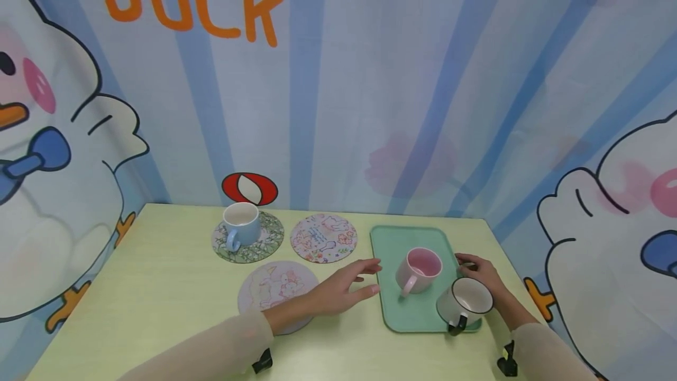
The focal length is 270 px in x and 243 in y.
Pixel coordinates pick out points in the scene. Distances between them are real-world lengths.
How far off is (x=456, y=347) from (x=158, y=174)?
0.808 metres

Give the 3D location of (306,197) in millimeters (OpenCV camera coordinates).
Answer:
(-91, 21, 750)

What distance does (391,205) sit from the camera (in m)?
0.802

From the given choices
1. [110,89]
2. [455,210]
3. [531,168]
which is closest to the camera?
[110,89]

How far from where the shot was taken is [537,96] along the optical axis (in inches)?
22.60

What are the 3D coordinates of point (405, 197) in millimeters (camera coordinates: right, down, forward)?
(189, 21, 779)

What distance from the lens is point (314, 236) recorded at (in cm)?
72.7

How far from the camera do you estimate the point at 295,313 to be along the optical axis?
45.2 centimetres

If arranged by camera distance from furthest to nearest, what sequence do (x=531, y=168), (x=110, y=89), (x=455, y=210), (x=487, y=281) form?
1. (x=455, y=210)
2. (x=531, y=168)
3. (x=487, y=281)
4. (x=110, y=89)

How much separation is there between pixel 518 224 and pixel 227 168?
0.772m

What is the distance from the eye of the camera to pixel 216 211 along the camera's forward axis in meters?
0.753

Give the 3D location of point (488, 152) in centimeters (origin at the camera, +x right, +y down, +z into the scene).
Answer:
(36.6, -10.5, 67.0)

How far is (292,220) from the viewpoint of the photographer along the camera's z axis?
761mm

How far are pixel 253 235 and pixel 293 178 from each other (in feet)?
0.601

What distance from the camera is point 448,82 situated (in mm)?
533

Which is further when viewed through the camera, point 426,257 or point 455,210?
point 455,210

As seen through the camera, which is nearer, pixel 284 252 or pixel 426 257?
pixel 426 257

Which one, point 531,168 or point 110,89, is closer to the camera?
point 110,89

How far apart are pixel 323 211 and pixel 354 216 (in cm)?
9.0

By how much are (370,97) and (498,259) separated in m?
0.576

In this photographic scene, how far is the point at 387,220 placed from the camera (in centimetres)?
80.3

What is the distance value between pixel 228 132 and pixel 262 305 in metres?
0.412

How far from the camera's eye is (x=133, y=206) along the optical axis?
67.1 cm
